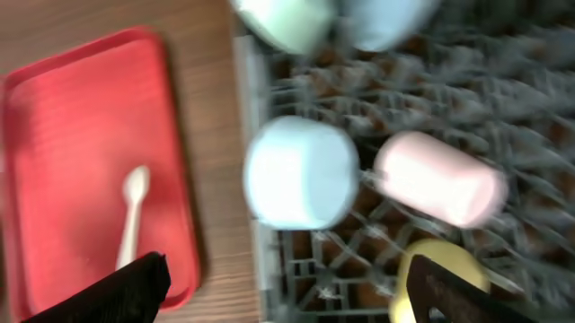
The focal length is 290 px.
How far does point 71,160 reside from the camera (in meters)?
0.445

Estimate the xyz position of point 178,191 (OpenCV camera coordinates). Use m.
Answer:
(-0.148, 0.043, 0.405)

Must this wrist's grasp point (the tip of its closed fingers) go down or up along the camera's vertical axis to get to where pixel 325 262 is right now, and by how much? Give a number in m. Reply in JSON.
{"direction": "down", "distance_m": 0.088}

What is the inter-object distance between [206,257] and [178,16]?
357 mm

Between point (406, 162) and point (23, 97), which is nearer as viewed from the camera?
point (406, 162)

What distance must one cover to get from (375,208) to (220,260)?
0.693ft

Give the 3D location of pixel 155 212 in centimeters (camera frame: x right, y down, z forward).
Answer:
(-18.1, 7.2, 40.8)

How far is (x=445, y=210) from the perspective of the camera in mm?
250

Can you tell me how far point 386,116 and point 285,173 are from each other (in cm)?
17.3

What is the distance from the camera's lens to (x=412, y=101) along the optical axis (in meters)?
0.345

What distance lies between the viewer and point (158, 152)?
1.371 feet

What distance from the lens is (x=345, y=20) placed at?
29.8 cm

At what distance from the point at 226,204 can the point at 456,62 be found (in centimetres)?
33.6

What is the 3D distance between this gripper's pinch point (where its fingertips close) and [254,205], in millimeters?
174

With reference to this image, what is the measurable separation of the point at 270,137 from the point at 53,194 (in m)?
0.395

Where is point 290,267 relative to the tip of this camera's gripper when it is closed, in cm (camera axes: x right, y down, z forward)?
(0.8, 9.7, 26.3)

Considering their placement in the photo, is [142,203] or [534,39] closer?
[534,39]

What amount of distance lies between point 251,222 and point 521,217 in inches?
12.31

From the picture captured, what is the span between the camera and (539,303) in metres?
0.304

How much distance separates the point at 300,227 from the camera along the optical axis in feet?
0.870

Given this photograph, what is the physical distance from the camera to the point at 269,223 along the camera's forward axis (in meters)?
0.273

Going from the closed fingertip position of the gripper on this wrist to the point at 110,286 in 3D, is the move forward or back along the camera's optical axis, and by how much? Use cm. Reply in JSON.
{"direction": "back", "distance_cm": 2.7}

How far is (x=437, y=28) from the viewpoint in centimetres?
35.1

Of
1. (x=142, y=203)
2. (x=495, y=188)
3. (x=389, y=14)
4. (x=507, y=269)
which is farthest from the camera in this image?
(x=142, y=203)

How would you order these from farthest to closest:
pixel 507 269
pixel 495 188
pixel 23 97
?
pixel 23 97, pixel 507 269, pixel 495 188

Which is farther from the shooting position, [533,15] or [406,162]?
[533,15]

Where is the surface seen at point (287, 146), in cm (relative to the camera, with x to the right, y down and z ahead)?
(0.2, -1.2, 25.4)
